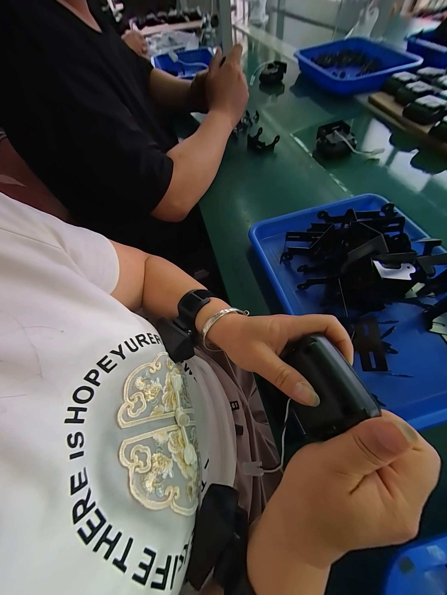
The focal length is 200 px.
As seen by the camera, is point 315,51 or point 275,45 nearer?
point 315,51

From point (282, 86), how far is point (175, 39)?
955mm

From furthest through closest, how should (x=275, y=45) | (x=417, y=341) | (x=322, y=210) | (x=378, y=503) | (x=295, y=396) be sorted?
(x=275, y=45) → (x=322, y=210) → (x=417, y=341) → (x=295, y=396) → (x=378, y=503)

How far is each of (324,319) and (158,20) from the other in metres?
2.692

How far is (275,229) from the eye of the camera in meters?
0.365

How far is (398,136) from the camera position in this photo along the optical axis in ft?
1.778

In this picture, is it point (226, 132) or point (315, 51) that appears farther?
point (315, 51)

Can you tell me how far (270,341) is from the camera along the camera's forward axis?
18.3cm

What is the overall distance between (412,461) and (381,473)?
2.0cm

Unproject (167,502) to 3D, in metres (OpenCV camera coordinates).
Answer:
(-0.041, 0.150, 0.149)

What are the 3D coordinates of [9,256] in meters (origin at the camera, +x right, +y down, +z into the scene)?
(-0.148, -0.028, 0.141)

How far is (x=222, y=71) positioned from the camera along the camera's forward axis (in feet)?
1.498

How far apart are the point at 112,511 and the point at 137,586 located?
40 mm

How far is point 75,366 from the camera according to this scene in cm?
15.6

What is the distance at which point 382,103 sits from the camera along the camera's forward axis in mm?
565

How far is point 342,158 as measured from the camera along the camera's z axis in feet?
1.583

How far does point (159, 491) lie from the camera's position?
0.150 metres

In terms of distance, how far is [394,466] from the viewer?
0.121m

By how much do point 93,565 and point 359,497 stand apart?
156mm

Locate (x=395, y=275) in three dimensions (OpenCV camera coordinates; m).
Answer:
(0.191, -0.024, 0.227)

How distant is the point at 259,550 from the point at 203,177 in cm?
50.8

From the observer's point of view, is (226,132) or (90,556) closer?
(90,556)

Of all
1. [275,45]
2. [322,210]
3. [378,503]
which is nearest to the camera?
[378,503]
